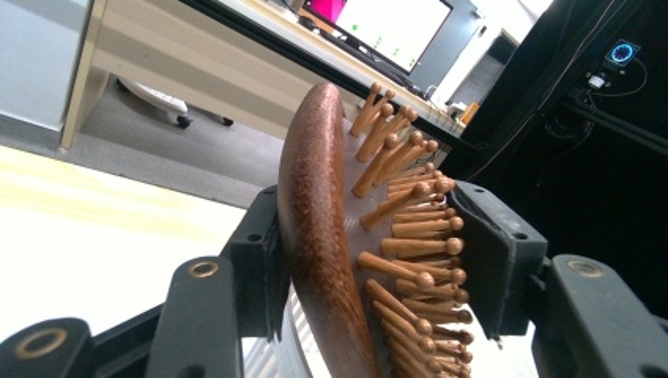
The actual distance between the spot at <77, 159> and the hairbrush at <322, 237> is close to 1.401 m.
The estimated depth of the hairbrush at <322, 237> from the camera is 0.072 m.
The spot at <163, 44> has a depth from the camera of 1.097 m.
